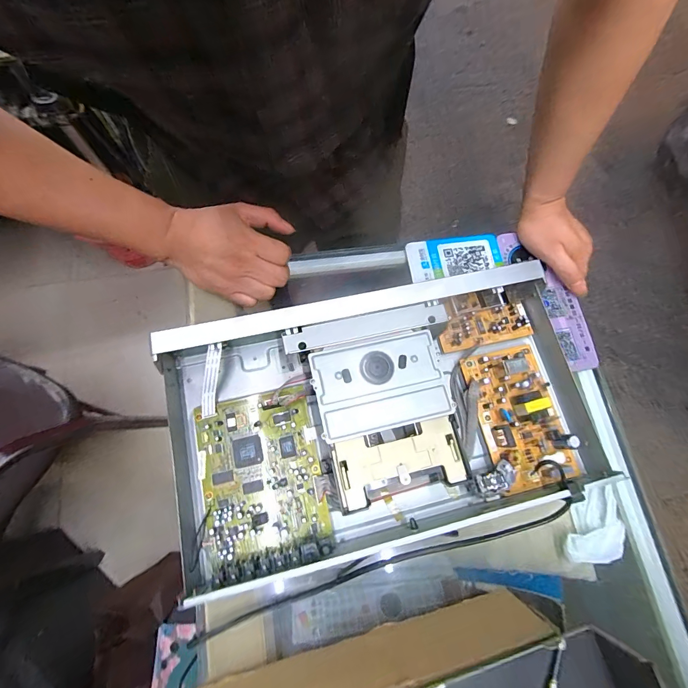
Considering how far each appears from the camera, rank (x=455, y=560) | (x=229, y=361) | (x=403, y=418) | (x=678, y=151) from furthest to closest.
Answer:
1. (x=678, y=151)
2. (x=455, y=560)
3. (x=229, y=361)
4. (x=403, y=418)

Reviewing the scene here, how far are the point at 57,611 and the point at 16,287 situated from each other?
1.20m

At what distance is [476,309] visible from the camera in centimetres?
42.1

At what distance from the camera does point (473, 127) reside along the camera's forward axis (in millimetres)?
1958

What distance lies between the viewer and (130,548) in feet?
4.13

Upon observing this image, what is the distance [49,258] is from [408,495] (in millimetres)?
1809

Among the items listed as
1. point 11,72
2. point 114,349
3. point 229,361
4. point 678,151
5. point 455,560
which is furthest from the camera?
point 678,151

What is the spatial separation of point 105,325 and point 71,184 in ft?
4.42

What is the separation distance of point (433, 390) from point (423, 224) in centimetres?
166.0

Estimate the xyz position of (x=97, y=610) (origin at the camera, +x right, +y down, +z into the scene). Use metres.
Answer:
(-0.760, 0.820, 1.068)

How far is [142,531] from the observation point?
1314 millimetres

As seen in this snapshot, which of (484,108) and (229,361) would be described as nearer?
(229,361)

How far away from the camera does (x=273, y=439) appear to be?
1.209 ft

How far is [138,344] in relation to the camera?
1.45 metres

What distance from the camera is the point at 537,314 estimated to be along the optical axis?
0.41 metres

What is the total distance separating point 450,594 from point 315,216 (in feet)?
1.96

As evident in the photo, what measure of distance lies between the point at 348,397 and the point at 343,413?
16 mm

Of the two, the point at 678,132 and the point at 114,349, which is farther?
the point at 678,132

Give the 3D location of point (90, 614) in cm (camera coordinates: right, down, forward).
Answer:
(-77.4, 82.5, 105.8)

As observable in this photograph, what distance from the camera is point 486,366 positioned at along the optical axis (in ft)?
1.31

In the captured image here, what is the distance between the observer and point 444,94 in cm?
203.2

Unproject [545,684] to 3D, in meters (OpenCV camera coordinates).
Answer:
(0.152, 0.257, 0.261)
